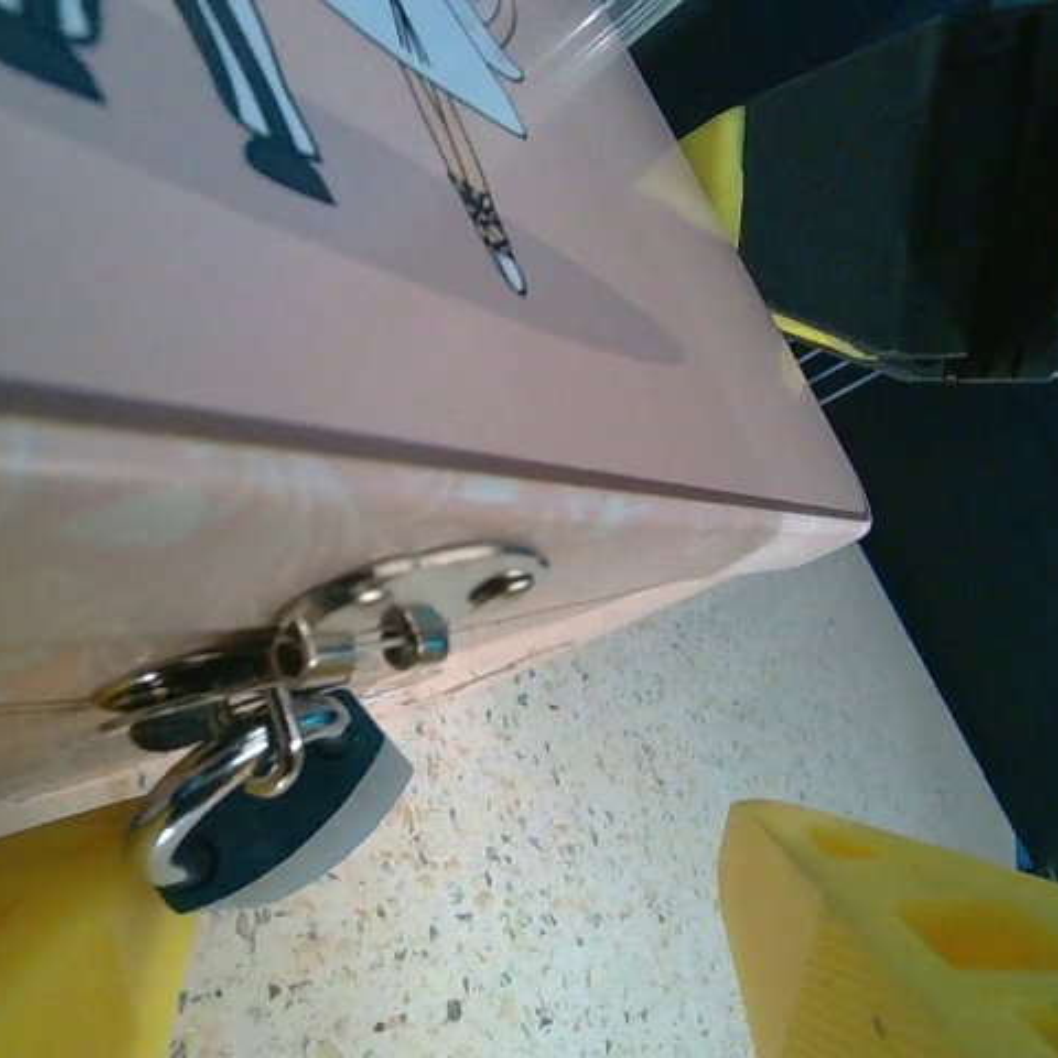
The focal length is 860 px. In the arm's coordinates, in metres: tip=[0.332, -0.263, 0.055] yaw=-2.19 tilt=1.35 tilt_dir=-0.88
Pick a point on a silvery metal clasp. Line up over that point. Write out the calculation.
Silvery metal clasp: pixel (318, 640)
Going straight down, the gripper lands at: (213, 933)
Gap right in the image ≈ -0.036 m, ignoring height (the point only appears right of the landing spot because of the viewpoint)
Gap up in the image ≈ -0.001 m
Image right, in the arm's axes = (cos(yaw), sin(yaw)) = (cos(-2.19), sin(-2.19)) = (-0.580, -0.814)
Image up, in the arm's axes = (-sin(yaw), cos(yaw)) = (0.814, -0.580)
Move = gap right * image right + gap up * image up = -0.036 * (-0.580, -0.814) + (-0.001) * (0.814, -0.580) = (0.020, 0.030) m
New position = tip + move = (0.332, -0.263) + (0.020, 0.030) = (0.352, -0.233) m
Distance to move = sqrt(0.020^2 + 0.030^2) = 0.036 m
Already lined up (within 0.02 m)? 0.036 >= 0.02, so no
